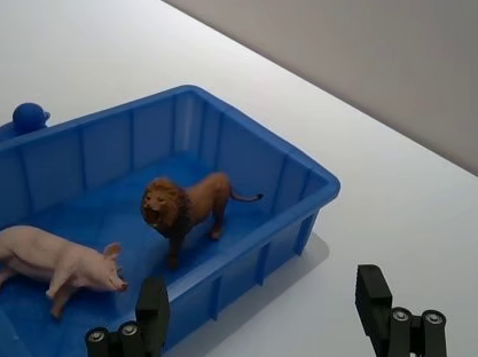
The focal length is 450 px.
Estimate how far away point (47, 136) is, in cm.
32.8
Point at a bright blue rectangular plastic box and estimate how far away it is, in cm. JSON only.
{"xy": [71, 179], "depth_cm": 36.3}
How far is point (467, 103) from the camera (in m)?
0.497
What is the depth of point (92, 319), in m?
0.296
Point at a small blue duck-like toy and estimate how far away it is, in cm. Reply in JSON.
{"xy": [30, 117], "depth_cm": 39.7}
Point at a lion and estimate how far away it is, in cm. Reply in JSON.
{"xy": [173, 208], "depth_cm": 29.8}
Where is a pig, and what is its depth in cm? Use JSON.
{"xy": [28, 251], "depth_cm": 28.7}
